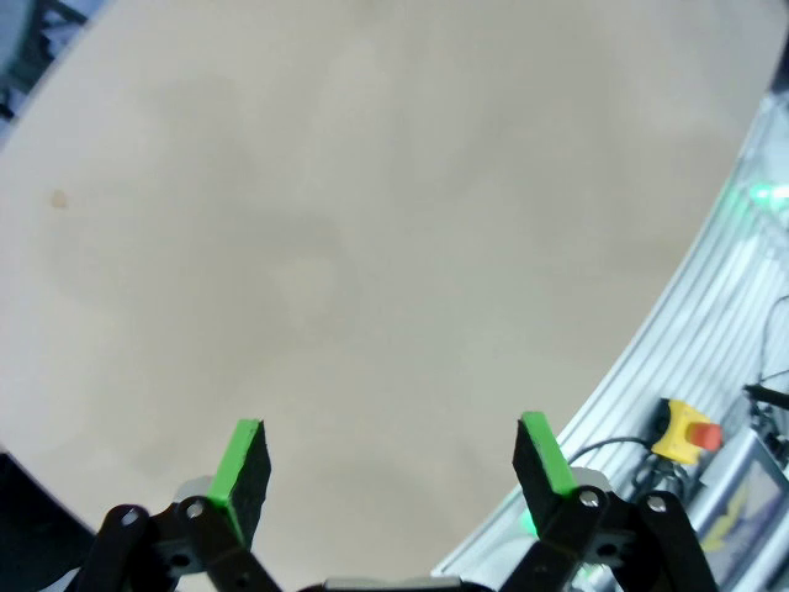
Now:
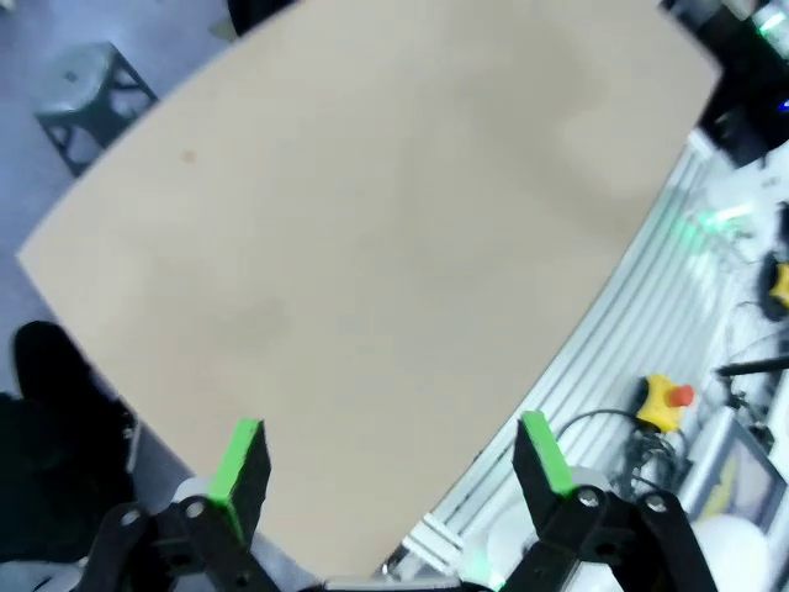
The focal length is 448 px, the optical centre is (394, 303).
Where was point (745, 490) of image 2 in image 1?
[753, 505]
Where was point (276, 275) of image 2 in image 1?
[187, 366]
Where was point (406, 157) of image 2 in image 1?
[358, 166]
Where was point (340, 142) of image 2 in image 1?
[257, 151]
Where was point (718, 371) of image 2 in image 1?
[745, 388]
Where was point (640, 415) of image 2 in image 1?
[657, 448]
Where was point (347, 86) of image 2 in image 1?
[265, 54]
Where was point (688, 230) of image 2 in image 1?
[739, 207]
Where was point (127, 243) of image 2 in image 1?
[14, 329]
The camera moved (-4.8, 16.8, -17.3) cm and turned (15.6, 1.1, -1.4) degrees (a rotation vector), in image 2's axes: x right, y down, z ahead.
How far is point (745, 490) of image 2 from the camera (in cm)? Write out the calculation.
Same point in image 1: (753, 505)
Lens distortion: too large to triangulate
Estimated depth ≈ 62.7 cm
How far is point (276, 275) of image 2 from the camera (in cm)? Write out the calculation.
Same point in image 1: (187, 366)
Lens distortion: too large to triangulate
Estimated depth ≈ 48.4 cm
